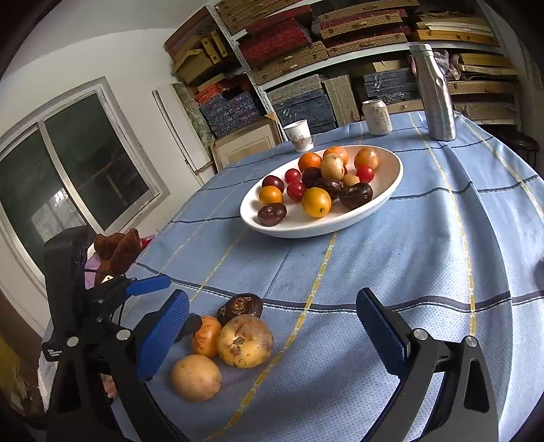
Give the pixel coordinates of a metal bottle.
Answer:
(435,95)

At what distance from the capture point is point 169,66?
1.26 metres

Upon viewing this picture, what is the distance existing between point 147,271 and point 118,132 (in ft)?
4.48

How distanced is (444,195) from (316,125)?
4.261 feet

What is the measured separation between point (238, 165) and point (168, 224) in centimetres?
35.3

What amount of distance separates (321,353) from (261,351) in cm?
4.6

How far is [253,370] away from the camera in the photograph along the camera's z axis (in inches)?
5.74

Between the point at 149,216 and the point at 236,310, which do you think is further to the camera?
the point at 149,216

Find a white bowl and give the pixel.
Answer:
[391,184]

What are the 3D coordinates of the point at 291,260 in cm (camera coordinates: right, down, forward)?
(2.1, 3.3, 24.1)

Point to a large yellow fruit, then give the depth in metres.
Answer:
(245, 341), 0.141 metres

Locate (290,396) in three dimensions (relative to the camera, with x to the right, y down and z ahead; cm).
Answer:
(1.3, 11.8, 11.6)

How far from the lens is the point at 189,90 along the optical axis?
4.705ft

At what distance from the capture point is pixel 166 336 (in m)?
0.08

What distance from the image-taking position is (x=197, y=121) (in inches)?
60.98

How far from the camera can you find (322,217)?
263mm

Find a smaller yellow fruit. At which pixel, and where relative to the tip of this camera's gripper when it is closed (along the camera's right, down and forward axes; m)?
(196,377), offset (-0.061, 0.078, -0.002)

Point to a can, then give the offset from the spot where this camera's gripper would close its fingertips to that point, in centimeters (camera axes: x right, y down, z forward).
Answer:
(376, 117), offset (24.8, -31.1, 27.6)

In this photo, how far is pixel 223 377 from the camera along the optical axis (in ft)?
0.48

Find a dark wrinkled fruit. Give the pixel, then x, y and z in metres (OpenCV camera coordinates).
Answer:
(240, 308), at (-0.031, 0.072, 0.187)

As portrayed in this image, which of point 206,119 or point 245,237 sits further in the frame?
point 206,119

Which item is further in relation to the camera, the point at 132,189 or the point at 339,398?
the point at 132,189

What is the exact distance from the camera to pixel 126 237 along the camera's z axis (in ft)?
2.31
